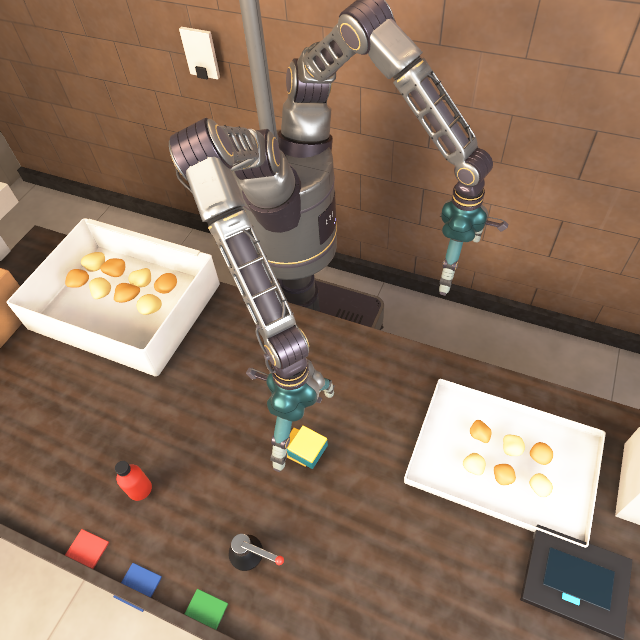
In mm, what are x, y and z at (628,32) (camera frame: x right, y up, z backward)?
(952, 888, -1797)

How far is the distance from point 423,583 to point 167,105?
240.3cm

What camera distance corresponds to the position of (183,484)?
1.647 metres

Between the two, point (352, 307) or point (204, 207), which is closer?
point (204, 207)

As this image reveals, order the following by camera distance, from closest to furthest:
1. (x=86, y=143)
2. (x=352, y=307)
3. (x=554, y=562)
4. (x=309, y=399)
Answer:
(x=309, y=399)
(x=554, y=562)
(x=352, y=307)
(x=86, y=143)

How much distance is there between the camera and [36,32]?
2.801 metres

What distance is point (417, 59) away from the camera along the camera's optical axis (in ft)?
4.561

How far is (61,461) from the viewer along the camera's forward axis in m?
1.710

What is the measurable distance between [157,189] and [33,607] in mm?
2191

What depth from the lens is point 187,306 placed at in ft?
6.240

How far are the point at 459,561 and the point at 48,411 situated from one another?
4.227 feet

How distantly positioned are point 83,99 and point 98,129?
180 millimetres

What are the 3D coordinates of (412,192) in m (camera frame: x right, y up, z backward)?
(0.419, 0.577, -2.633)

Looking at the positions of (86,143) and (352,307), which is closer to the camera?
(352,307)

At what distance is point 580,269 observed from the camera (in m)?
2.588

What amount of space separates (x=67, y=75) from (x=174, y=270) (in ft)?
5.037

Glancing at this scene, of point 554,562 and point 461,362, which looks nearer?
point 554,562

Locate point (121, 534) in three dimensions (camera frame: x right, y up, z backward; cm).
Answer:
(-53.6, -58.0, -157.3)

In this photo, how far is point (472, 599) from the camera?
4.691 feet

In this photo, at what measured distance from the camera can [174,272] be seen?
2.117 metres

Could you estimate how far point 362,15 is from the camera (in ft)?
4.483

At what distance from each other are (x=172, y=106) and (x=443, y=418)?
2.033m

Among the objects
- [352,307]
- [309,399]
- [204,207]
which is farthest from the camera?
[352,307]
